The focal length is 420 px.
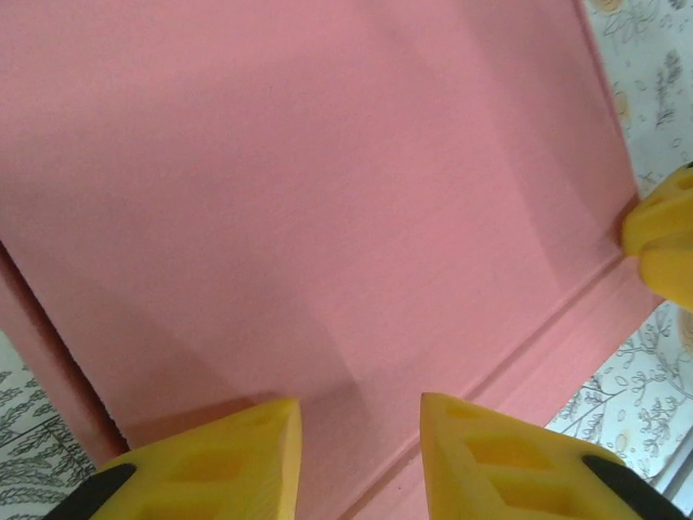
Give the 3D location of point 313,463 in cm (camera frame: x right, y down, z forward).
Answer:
(-0.9, 4.8, 9.9)

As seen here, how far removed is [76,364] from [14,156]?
39 millimetres

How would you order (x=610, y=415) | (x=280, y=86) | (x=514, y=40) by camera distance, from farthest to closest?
(x=610, y=415) > (x=514, y=40) > (x=280, y=86)

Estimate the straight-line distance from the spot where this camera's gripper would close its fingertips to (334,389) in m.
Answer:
0.010

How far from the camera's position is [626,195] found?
16.9 centimetres

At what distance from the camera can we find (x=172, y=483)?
6.0 centimetres

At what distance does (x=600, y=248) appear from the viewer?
15.5 centimetres

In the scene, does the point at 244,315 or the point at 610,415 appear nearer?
the point at 244,315

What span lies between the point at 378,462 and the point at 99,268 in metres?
0.078

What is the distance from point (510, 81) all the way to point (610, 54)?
0.122 meters

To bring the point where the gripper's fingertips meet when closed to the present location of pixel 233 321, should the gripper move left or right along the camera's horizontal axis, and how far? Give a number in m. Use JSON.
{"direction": "left", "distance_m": 0.027}

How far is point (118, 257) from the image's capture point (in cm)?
8.1

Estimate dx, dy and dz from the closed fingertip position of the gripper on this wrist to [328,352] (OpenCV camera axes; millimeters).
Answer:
(-7, -12, 8)

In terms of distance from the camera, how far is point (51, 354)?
7.7 cm

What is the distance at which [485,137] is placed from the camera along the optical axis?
0.130m

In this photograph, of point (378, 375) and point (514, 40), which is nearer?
point (378, 375)

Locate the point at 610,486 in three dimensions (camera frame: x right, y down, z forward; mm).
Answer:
(35, 30, 56)

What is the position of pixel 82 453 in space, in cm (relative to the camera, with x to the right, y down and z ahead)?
(-6.6, 4.7, 10.3)

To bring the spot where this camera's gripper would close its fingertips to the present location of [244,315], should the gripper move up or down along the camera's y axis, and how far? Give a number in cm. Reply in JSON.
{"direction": "up", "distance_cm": 2.2}

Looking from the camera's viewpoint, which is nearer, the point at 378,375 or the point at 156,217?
the point at 156,217

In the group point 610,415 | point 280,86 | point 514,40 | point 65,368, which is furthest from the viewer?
point 610,415

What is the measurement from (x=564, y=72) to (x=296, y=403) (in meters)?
0.145

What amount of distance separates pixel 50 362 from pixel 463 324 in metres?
0.098

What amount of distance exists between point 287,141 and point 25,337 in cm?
6.5

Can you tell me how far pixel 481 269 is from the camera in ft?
0.411

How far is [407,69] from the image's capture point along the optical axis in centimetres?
11.8

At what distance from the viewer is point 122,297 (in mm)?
81
